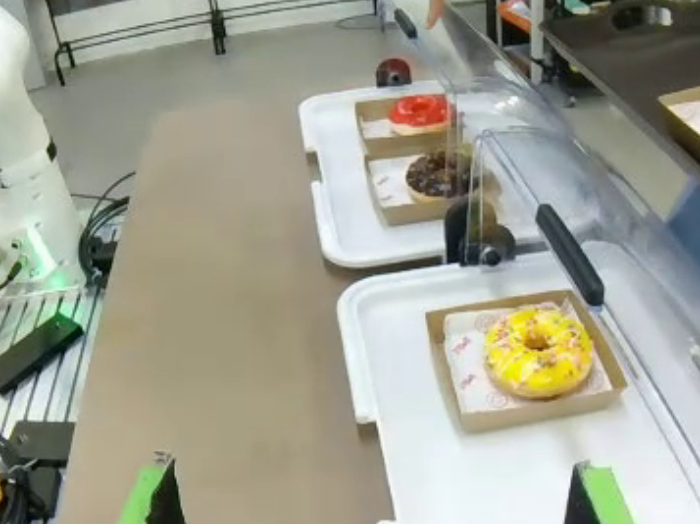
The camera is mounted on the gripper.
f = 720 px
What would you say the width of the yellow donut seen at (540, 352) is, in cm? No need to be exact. About 9 centimeters.
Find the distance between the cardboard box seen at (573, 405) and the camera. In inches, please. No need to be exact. Close to 22 inches.
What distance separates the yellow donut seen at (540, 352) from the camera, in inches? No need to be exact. The yellow donut seen at (540, 352) sits about 23 inches away.
